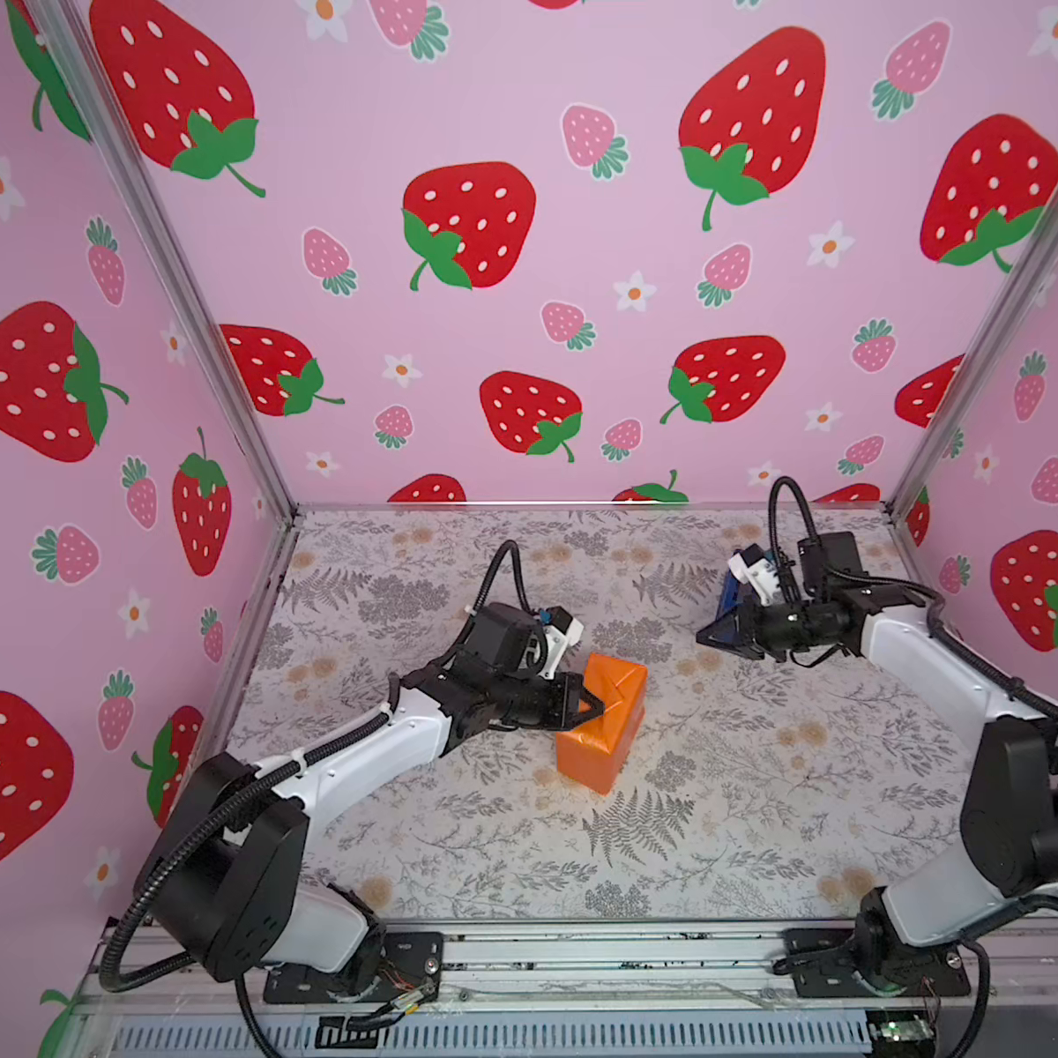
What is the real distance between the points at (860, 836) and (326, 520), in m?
1.022
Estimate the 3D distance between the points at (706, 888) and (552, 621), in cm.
39.3
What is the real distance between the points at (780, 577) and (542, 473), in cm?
54.0
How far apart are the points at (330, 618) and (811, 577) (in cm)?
75.9
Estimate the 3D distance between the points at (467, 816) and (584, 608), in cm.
38.6
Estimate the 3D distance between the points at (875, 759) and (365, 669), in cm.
77.6
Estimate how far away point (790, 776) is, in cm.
90.5
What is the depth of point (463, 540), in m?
1.200
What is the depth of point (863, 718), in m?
0.966
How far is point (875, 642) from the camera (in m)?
0.630
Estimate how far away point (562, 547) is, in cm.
117.9
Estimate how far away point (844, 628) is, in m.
0.668
